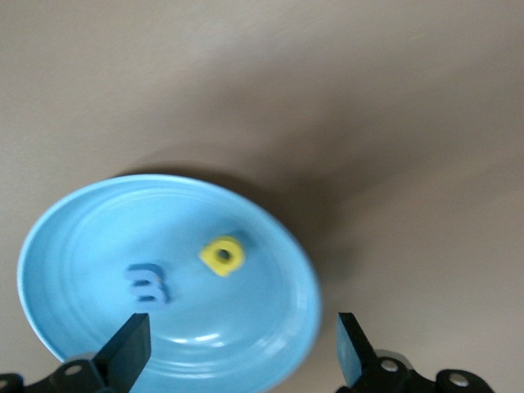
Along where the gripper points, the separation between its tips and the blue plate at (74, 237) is 4.7 centimeters.
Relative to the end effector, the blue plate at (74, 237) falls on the left.
